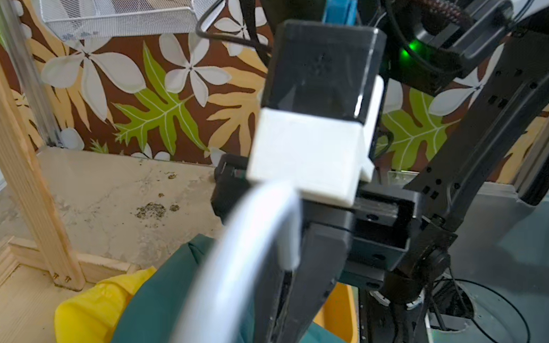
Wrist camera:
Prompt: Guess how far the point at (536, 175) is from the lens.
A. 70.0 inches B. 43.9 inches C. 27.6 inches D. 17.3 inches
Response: C

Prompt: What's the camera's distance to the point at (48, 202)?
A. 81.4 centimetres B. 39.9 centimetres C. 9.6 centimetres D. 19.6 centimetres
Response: B

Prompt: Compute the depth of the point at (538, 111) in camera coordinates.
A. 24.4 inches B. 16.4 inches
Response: B

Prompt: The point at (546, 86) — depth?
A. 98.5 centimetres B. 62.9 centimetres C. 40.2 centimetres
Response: C

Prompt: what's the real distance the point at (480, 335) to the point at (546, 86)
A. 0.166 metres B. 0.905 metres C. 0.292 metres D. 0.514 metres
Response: C

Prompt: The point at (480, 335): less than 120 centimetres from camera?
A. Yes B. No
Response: A

